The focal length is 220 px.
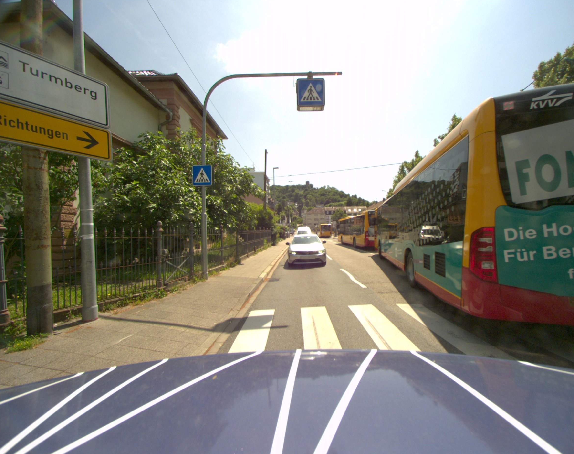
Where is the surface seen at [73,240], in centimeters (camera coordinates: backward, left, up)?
(-367, 334, -22)

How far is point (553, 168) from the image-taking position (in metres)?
2.27

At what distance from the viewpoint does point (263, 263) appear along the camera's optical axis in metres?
11.3

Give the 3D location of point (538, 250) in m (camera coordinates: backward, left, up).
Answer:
(-2.28, -2.76, -0.26)

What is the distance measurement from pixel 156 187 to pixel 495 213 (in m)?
9.56

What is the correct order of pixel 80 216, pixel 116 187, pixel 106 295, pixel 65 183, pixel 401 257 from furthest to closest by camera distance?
pixel 116 187, pixel 401 257, pixel 106 295, pixel 65 183, pixel 80 216

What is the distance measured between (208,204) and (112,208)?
9.77 ft

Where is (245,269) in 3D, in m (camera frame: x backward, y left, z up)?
(-9.42, 1.76, -1.82)

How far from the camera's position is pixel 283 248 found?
21587 mm

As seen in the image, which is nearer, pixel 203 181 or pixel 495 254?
pixel 495 254

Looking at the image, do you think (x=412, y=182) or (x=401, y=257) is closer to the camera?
(x=412, y=182)

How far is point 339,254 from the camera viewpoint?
14.8 meters

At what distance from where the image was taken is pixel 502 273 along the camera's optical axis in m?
2.35

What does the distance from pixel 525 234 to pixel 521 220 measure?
0.21 m

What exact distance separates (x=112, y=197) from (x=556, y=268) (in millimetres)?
9449

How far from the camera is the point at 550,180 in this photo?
2.26m

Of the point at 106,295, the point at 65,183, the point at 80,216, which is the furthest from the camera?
the point at 106,295

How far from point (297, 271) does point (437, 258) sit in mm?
6237

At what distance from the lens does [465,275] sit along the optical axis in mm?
2752

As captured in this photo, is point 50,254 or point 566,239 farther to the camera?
point 50,254

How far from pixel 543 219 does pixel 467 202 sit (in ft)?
2.35

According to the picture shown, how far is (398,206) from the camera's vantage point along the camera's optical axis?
22.9 ft

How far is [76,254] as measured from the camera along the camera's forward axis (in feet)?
12.0
